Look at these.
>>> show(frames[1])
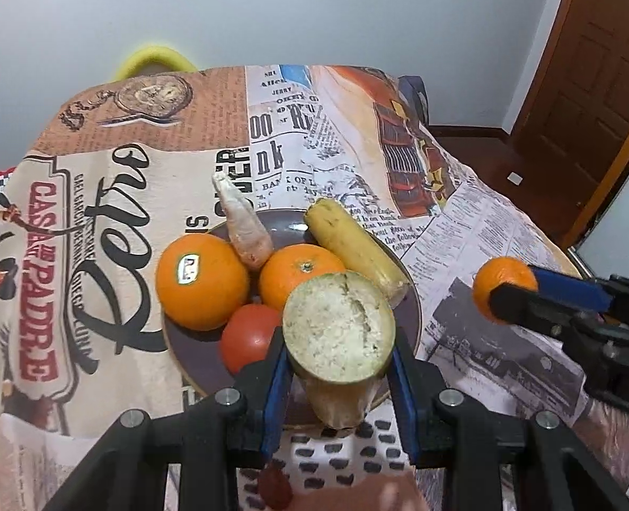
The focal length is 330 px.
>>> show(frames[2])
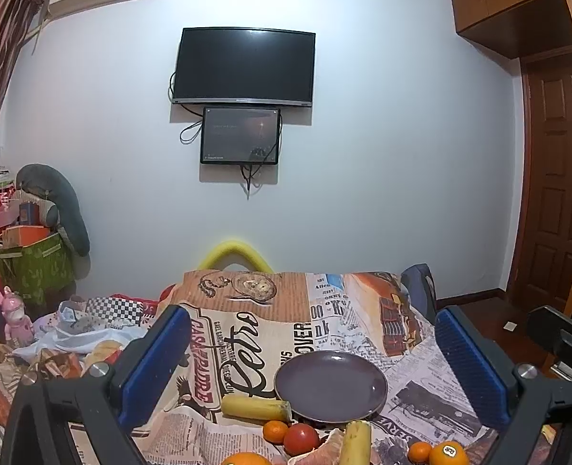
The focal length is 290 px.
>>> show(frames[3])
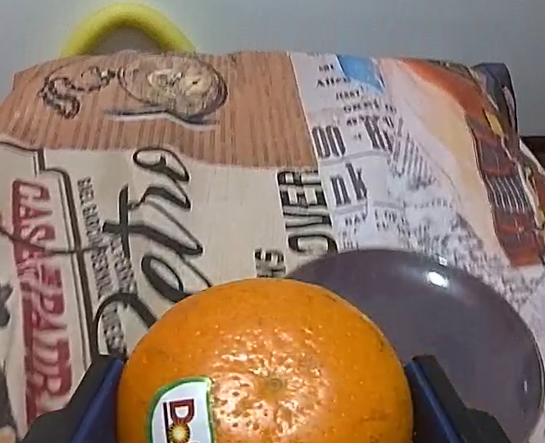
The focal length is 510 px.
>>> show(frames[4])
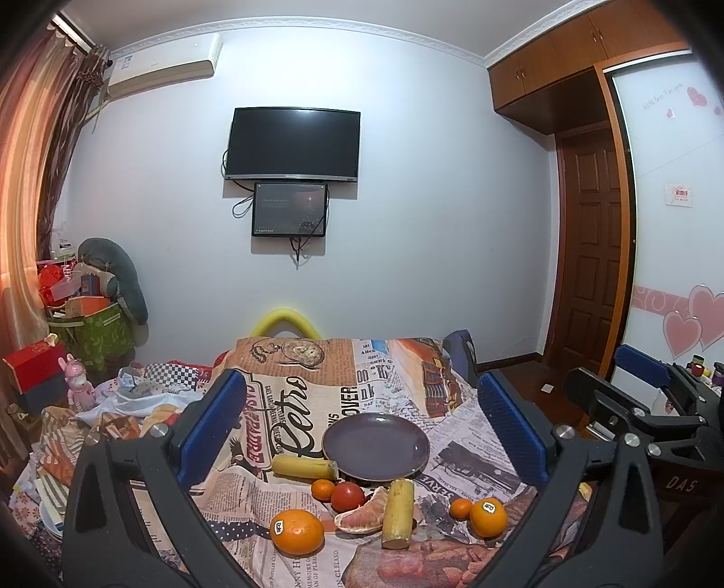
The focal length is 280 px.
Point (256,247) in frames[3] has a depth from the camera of 407 mm.
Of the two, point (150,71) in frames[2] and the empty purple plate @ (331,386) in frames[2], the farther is point (150,71) in frames[2].
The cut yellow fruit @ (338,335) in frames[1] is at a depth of 99 mm.
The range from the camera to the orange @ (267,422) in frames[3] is 85 mm.
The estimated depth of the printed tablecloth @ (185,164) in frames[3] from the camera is 470 mm.
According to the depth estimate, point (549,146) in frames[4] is 1803 mm from the camera.
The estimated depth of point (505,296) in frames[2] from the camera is 1900 mm.
